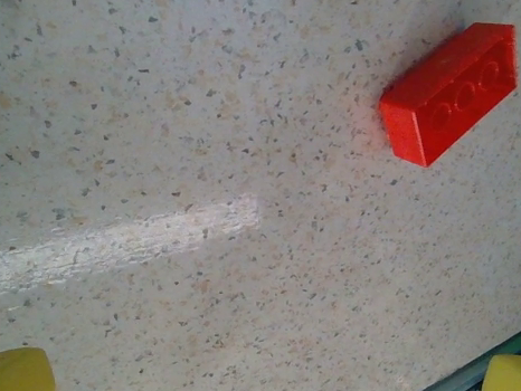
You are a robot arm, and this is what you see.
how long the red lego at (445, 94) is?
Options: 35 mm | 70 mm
70 mm
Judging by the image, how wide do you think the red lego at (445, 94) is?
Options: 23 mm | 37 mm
37 mm
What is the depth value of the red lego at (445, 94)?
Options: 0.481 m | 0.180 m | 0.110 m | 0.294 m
0.180 m
